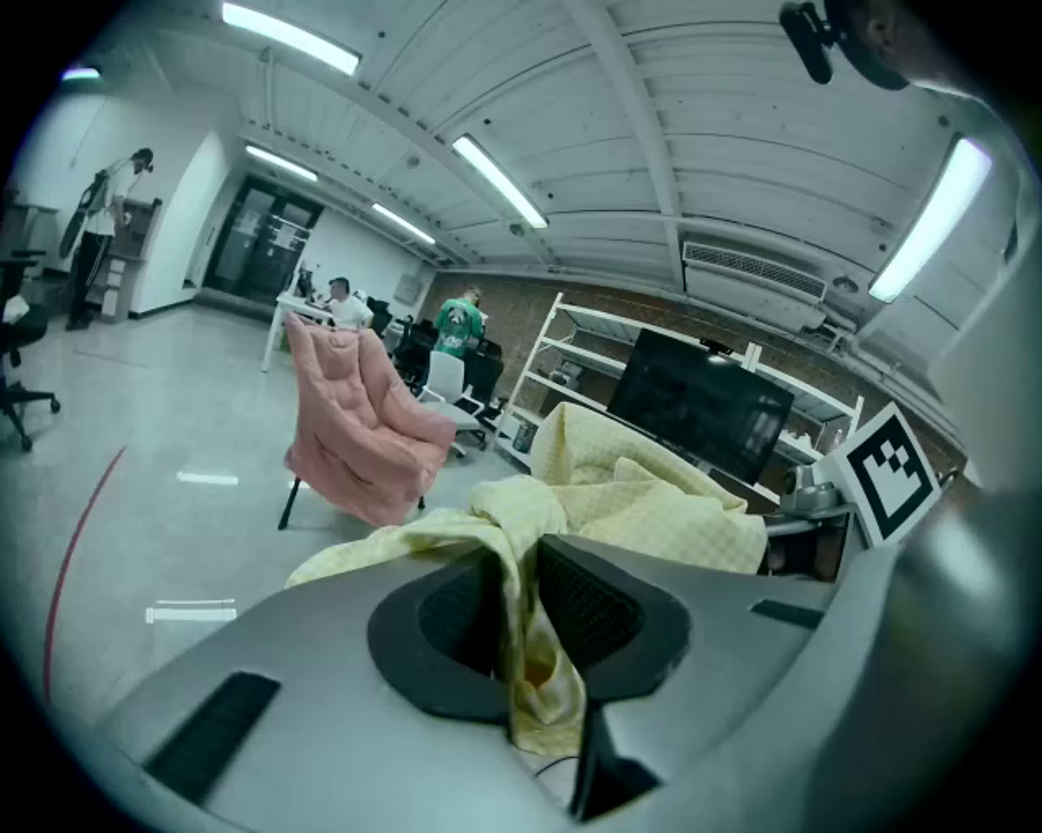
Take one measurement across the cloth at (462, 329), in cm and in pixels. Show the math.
True size ≈ 52.0 cm
Opposite edges: (437, 320), (481, 336)
Apparent size = √((481 − 437)² + (336 − 320)²) = 47 px
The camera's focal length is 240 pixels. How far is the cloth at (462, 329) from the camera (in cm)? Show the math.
Distance = focal length × true size / apparent size = 240 × 52.0 / 47 = 265.5 cm
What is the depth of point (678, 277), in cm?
216.5
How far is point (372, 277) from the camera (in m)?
4.292
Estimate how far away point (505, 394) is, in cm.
363.9
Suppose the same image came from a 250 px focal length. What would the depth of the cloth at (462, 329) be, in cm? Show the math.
Distance = focal length × true size / apparent size = 250 × 52.0 / 47 = 276.6 cm
